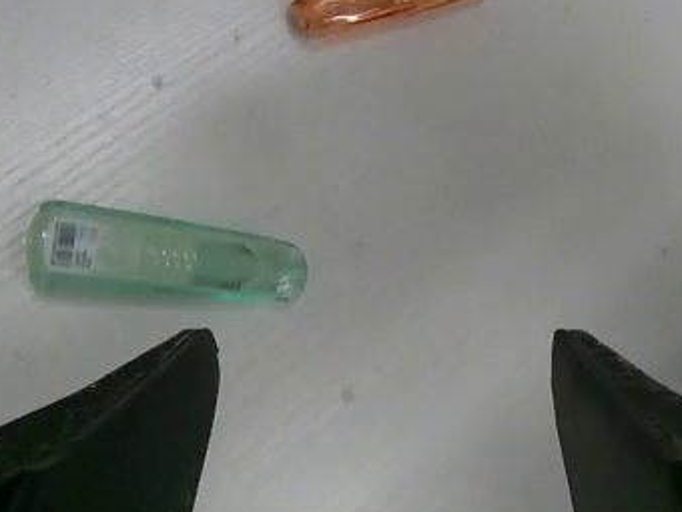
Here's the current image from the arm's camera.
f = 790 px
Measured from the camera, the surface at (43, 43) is 10.3in away.
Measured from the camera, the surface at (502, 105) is 12.1in away.
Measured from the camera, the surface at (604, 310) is 12.0in away.
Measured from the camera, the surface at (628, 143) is 12.7in away.
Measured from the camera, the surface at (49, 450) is 3.6in away.
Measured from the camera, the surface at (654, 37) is 13.2in away.
